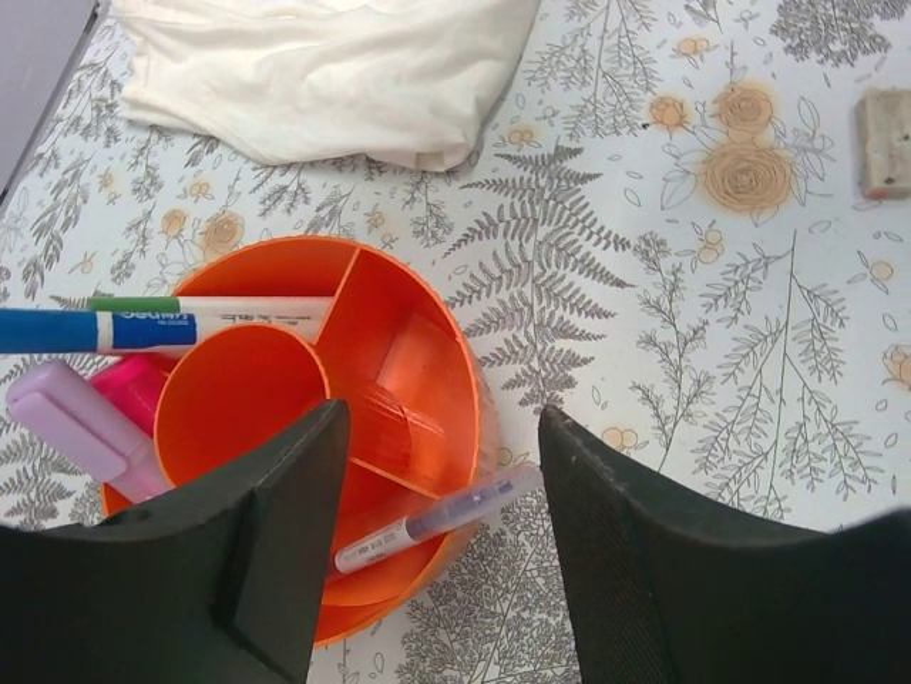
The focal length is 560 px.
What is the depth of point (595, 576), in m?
0.09
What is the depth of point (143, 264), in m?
0.35
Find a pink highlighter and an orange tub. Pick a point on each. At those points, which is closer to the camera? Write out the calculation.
Pink highlighter: at (51, 399), depth ≈ 18.2 cm
Orange tub: at (390, 352), depth ≈ 27.2 cm
Depths: 18.2 < 27.2
Closer to the camera: pink highlighter
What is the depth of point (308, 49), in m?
0.33
